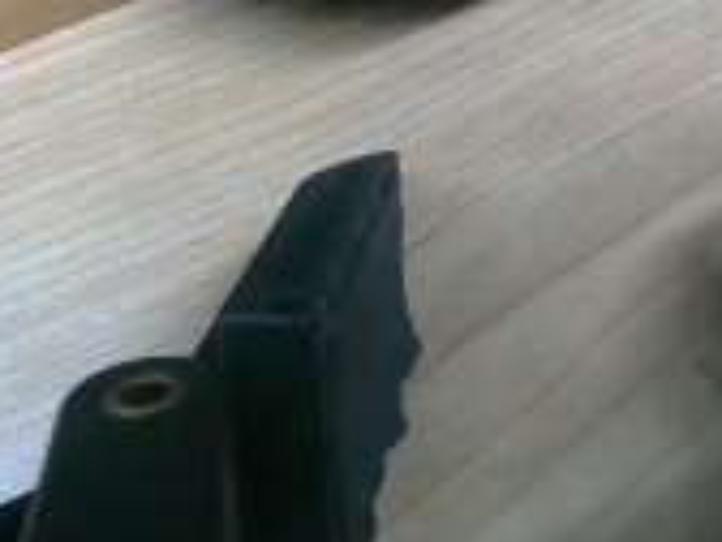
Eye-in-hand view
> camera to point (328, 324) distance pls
70 mm.
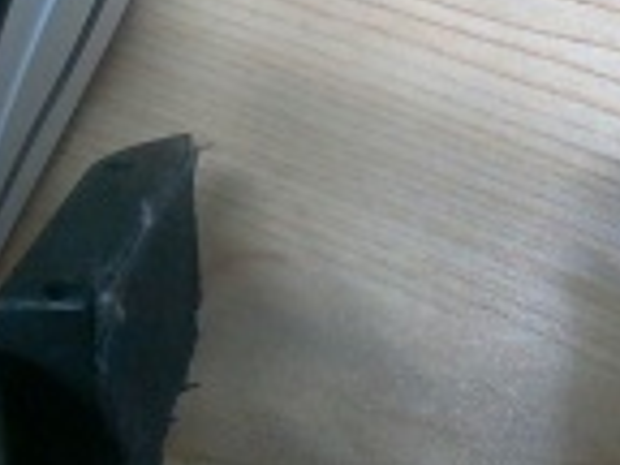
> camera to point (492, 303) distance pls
110 mm.
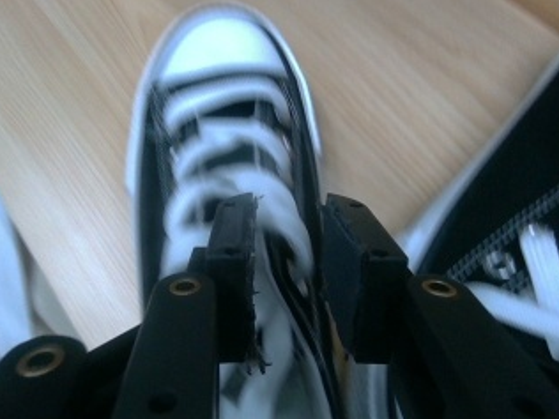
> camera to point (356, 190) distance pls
201 mm.
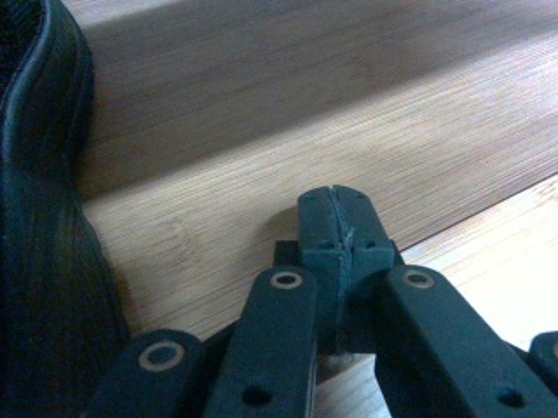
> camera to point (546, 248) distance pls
113 mm.
